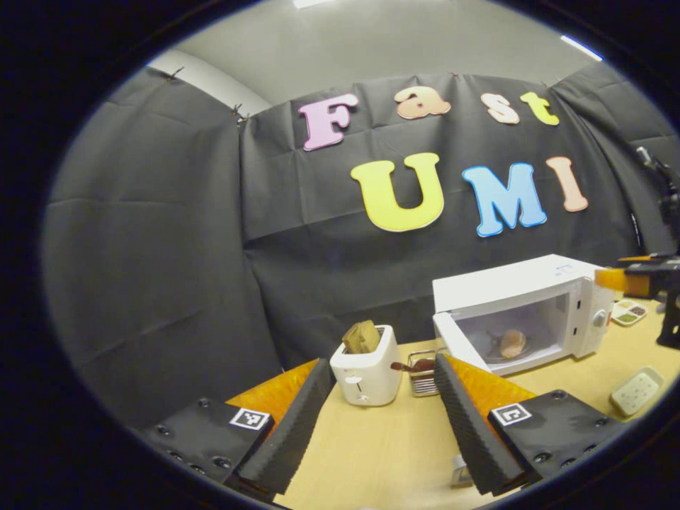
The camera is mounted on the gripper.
- What's the distance to pixel (429, 365) from the camera position?
A) 63cm
B) 45cm
- B)
- What distance is pixel (270, 304) from the camera at?
A) 85cm
B) 39cm
C) 18cm
- A)
- Which one is closer to the lens, pixel (289, 305) or pixel (412, 378), in this image?
A) pixel (289, 305)
B) pixel (412, 378)
- B)
- Find the distance between pixel (472, 197) and the camera.
A) 46cm
B) 74cm
- B)
- Quick one: how much further out is pixel (514, 165) than pixel (444, 329)?
A) 24cm
B) 16cm
C) 35cm
- C)
- Length of the straight line joining pixel (289, 305) and pixel (514, 165)?
A) 116cm
B) 173cm
C) 77cm
D) 52cm
- A)
- Measure pixel (444, 329) to pixel (270, 304), straight line.
A) 69cm
B) 126cm
- A)
